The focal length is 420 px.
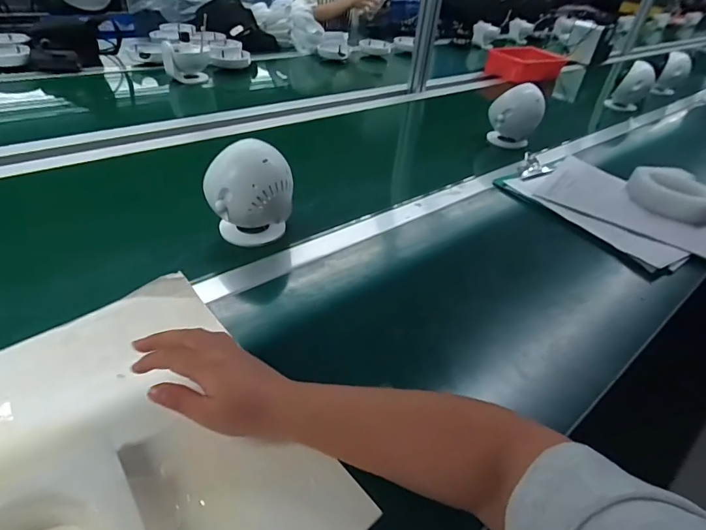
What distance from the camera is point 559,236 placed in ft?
2.11

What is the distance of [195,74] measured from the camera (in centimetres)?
112.0

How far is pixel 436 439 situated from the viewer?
12.87 inches

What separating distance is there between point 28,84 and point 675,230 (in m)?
1.47

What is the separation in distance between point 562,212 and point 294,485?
606mm

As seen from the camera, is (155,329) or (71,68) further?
(71,68)

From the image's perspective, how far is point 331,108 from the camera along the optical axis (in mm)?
1199

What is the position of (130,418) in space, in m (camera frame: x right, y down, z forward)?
(-0.193, 0.133, 0.364)

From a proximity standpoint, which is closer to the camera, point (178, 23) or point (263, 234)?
point (263, 234)

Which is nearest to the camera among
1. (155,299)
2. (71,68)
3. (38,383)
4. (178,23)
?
(38,383)

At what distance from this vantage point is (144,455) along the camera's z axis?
341mm

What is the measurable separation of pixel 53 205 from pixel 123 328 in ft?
1.98

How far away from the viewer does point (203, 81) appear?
1.15 metres

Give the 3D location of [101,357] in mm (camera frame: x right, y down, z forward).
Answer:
(-251, 92, 419)

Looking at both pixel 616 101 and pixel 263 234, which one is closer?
pixel 263 234

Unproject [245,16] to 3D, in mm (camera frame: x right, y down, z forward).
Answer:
(-367, -844, 1426)

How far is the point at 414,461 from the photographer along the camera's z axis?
328 mm

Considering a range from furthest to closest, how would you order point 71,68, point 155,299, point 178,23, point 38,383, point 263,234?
point 178,23 → point 71,68 → point 263,234 → point 155,299 → point 38,383

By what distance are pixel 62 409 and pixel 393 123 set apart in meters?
1.19

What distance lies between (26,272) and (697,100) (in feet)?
7.06

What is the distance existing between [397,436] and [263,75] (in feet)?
5.02

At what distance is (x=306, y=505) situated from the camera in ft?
1.09

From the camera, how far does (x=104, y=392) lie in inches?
15.35
